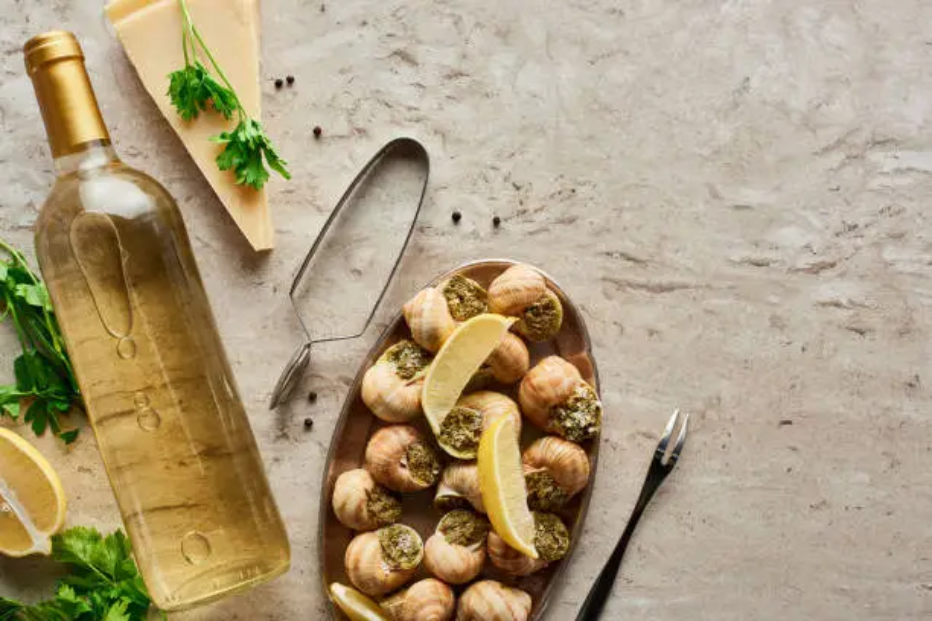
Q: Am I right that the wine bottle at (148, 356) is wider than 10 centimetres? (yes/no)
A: No.
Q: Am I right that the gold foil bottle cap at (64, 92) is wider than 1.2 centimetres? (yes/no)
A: Yes.
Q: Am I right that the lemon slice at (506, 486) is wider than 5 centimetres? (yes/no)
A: No.
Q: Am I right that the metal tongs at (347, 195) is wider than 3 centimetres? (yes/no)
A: Yes.
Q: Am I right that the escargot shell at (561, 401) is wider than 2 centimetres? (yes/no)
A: Yes.
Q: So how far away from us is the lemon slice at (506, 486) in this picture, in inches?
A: 27.3
